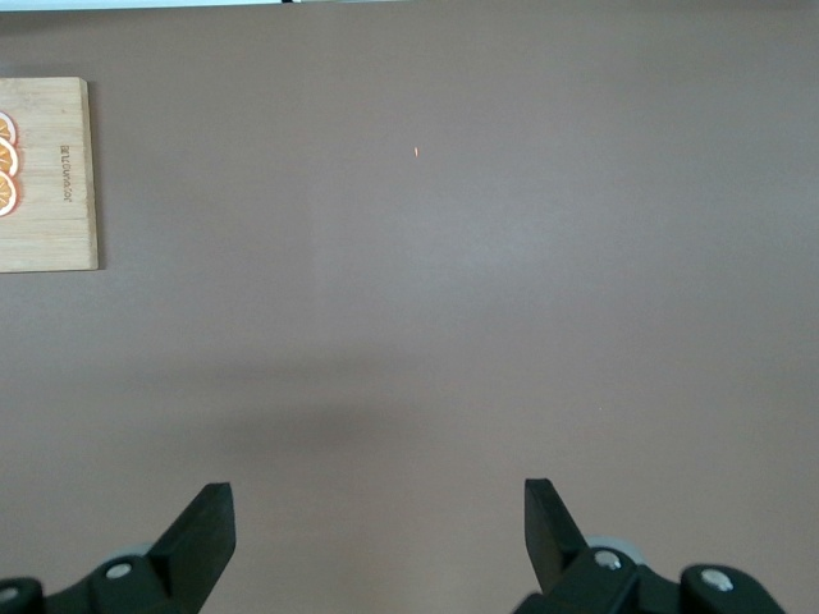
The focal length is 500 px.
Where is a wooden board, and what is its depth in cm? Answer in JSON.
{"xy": [46, 178], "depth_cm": 61.2}
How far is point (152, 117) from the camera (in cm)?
62.3
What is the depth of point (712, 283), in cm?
64.5
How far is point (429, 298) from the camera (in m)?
0.641
